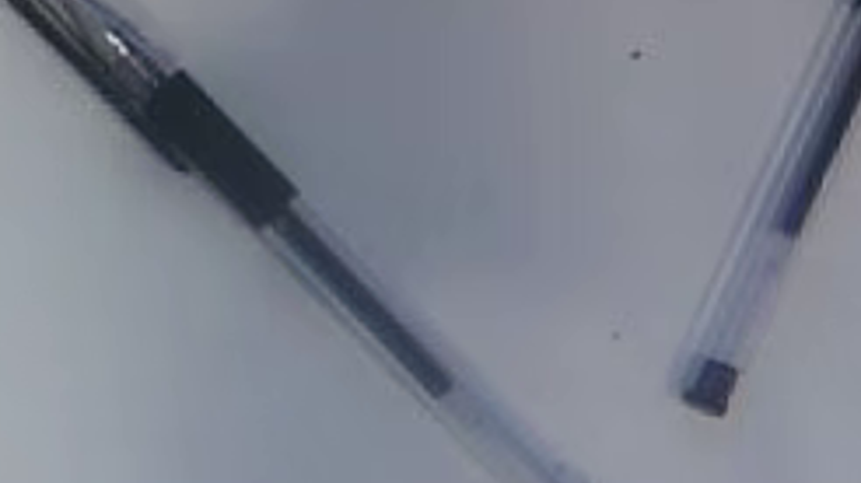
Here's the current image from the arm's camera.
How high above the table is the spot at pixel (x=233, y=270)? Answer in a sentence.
It's 0.0 inches up.
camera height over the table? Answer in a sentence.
It's 11.9 inches up.
